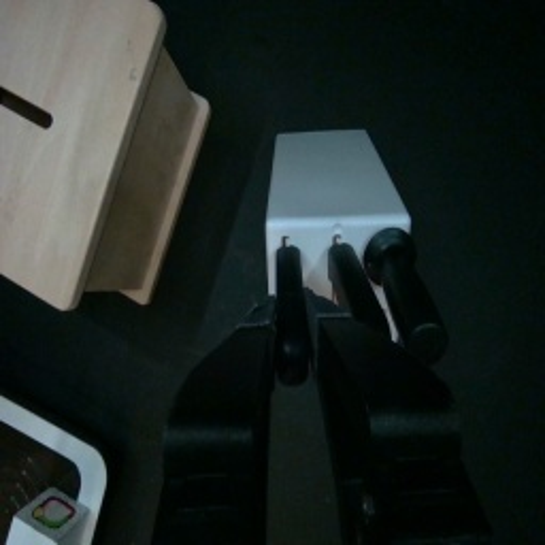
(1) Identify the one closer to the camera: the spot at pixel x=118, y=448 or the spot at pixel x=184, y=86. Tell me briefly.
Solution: The spot at pixel x=184, y=86 is nearer the lens.
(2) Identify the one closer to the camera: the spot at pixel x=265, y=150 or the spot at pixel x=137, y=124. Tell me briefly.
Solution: The spot at pixel x=137, y=124 is nearer the lens.
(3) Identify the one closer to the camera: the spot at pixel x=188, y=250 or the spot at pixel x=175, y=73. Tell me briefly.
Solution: The spot at pixel x=175, y=73 is nearer the lens.
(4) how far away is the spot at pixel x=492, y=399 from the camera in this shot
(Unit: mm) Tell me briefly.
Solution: The spot at pixel x=492, y=399 sits about 284 mm away.
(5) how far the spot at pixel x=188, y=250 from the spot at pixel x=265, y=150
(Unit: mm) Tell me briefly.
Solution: Roughly 100 mm.
